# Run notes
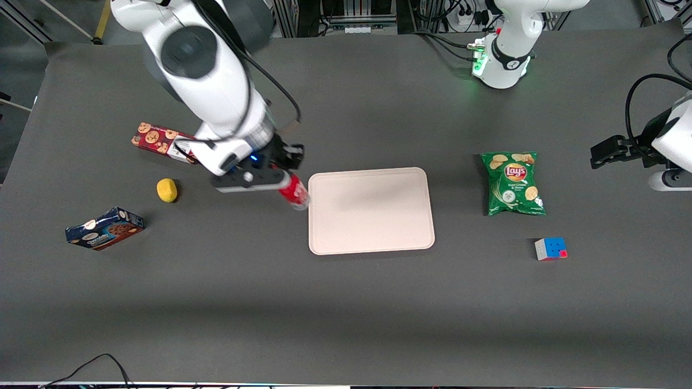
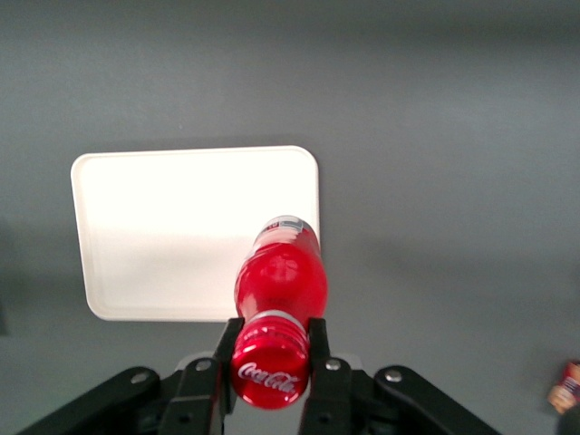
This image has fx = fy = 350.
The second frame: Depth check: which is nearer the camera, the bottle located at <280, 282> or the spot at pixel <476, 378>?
the bottle located at <280, 282>

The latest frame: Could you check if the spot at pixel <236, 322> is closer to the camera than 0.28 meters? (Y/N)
Y

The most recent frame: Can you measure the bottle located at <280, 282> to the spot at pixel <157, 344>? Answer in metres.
0.485 meters

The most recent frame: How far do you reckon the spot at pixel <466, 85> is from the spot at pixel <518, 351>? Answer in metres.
0.406 meters

